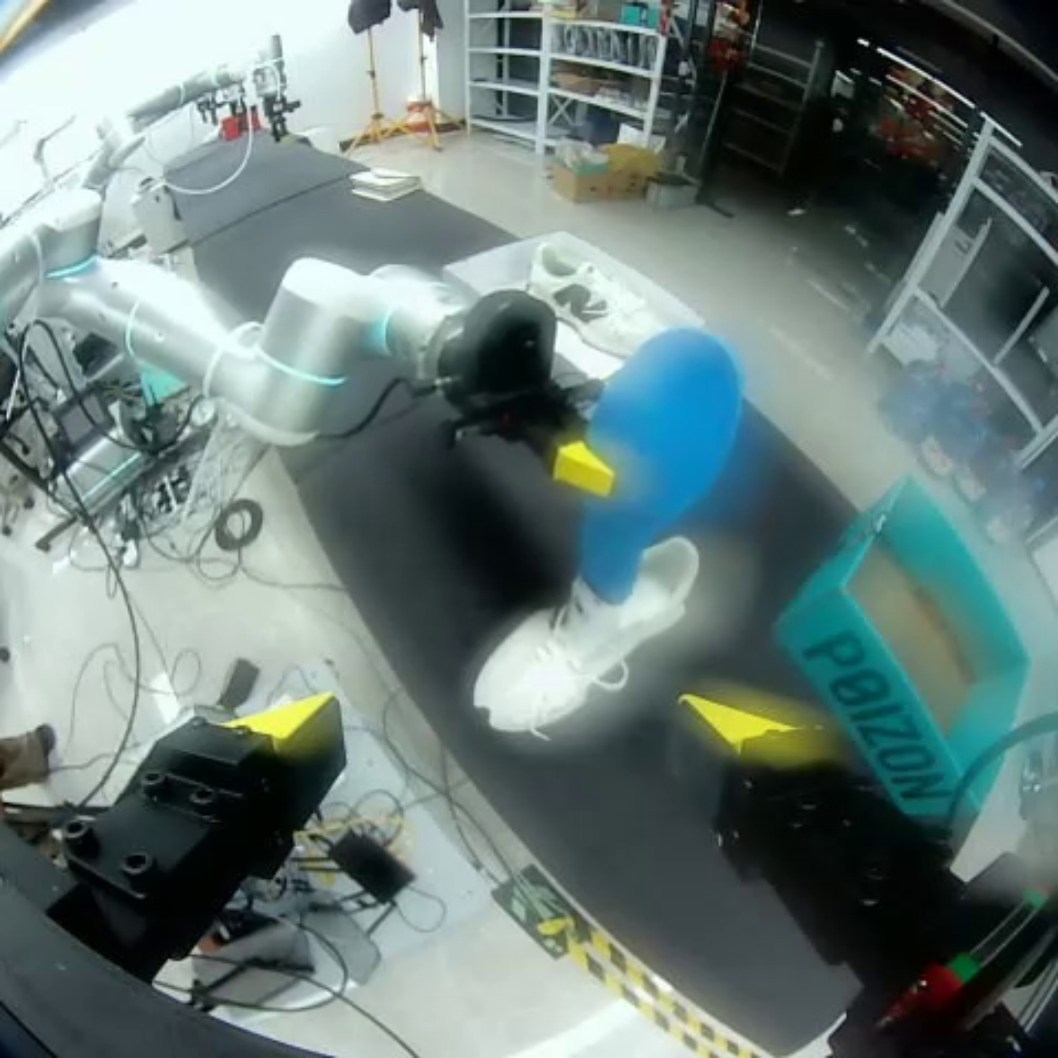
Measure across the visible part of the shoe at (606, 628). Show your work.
Real size ≈ 26.6 cm
Edge pixels: (488, 715), (697, 563)
Size in the image = √((697 − 488)² + (715 − 563)²) = 258 px
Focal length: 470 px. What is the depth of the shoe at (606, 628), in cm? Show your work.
Depth = focal length × real size / size in the image = 470 × 26.6 / 258 = 48.5 cm
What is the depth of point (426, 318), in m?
0.370
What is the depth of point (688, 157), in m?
2.522
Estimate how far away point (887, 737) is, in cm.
40.4
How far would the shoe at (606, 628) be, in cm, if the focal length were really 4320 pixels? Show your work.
Depth = focal length × real size / size in the image = 4320 × 26.6 / 258 = 445.4 cm
